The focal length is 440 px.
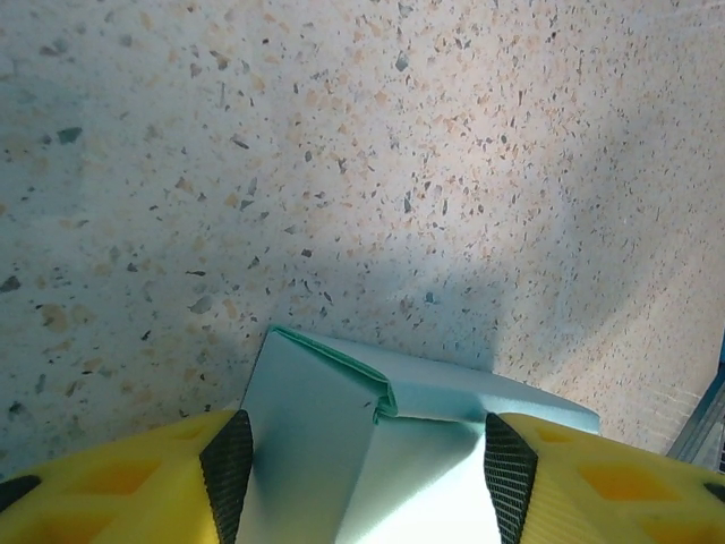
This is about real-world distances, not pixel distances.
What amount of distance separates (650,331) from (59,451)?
0.32 metres

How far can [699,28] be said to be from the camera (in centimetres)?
23.4

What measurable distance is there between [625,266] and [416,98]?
18.0 centimetres

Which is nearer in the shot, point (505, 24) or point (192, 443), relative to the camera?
point (192, 443)

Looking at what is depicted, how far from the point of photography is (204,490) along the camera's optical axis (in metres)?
0.07

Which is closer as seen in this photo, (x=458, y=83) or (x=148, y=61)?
(x=148, y=61)

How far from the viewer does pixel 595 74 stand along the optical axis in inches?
6.91

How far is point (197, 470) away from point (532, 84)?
152mm

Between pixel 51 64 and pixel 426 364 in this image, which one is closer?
pixel 51 64

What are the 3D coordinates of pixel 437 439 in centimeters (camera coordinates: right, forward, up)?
(1.5, 8.7, -3.3)

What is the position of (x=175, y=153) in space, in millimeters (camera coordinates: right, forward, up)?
(-36, 84, 22)

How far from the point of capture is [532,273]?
0.580 ft

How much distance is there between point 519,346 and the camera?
182mm

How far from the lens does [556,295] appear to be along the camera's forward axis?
194 millimetres

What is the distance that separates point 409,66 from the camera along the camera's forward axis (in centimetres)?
11.5

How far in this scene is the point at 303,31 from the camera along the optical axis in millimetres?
95

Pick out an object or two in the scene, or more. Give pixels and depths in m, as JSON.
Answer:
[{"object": "box", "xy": [330, 431], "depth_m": 0.083}]
